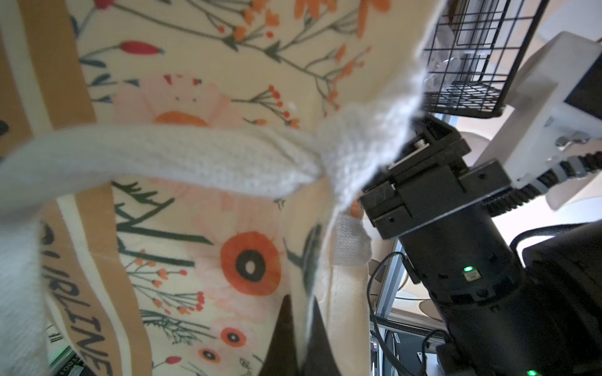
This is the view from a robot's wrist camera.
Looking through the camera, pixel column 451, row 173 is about 11.2 cm away.
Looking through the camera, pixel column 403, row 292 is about 50.6 cm away.
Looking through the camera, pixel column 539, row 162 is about 12.2 cm away.
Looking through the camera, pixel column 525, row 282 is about 12.2 cm away.
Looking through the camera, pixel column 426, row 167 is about 12.5 cm away.
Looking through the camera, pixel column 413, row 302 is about 51.7 cm away.
